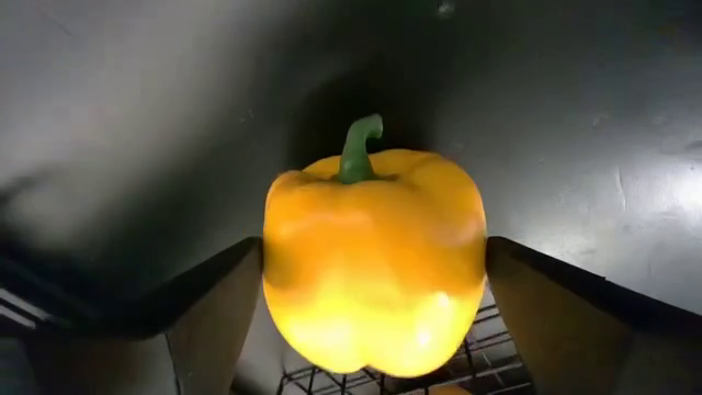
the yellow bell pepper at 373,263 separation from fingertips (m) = 0.014
